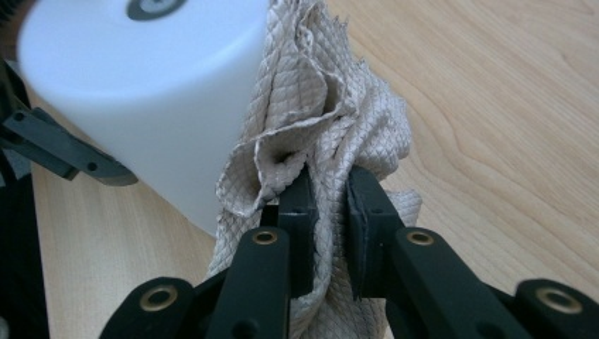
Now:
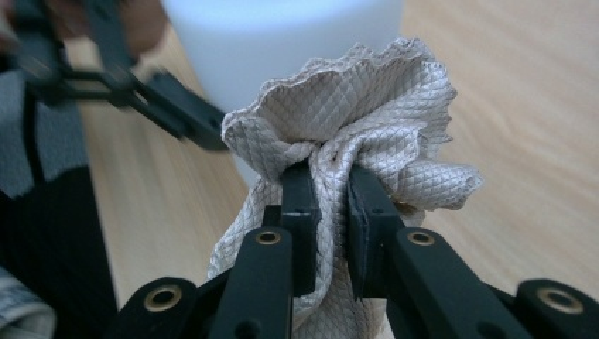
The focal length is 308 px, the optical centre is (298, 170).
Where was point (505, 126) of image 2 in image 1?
[450, 140]
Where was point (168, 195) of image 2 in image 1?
[106, 214]
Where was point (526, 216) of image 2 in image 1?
[456, 243]
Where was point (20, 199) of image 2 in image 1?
out of view
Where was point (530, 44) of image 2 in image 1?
[491, 44]
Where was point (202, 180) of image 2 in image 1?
[140, 197]
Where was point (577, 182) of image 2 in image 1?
[512, 205]
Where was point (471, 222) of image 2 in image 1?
hidden
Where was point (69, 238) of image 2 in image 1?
[23, 247]
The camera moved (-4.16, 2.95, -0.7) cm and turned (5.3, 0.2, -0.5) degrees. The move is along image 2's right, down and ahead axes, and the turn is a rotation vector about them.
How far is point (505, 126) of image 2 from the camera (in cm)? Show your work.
Match in image 1: (450, 140)
Lens distortion: small
Corrected for the turn = (450, 140) rotated by (-5.3, -0.2, 0.5) degrees = (448, 170)
Parallax in x = 448 - 505 = -57 px
Pixels from centre = 448 - 298 = 150 px
Depth = (focal length * move right - pixels from centre * move ahead) / parallax = (308 * (-4.16) - 150 * (-0.7)) / (-57) = (-1281.28 - (-105)) / (-57) = -1176.28 / (-57) = 20.6 cm
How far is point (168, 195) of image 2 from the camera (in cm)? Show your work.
Match in image 1: (106, 214)
Lens distortion: small
Corrected for the turn = (106, 214) rotated by (-5.3, -0.2, 0.5) degrees = (101, 242)
Parallax in x = 101 - 168 = -67 px
Pixels from centre = 101 - 298 = -197 px
Depth = (focal length * move right - pixels from centre * move ahead) / parallax = (308 * (-4.16) - (-197) * (-0.7)) / (-67) = (-1281.28 - 137.9) / (-67) = -1419.18 / (-67) = 21.2 cm
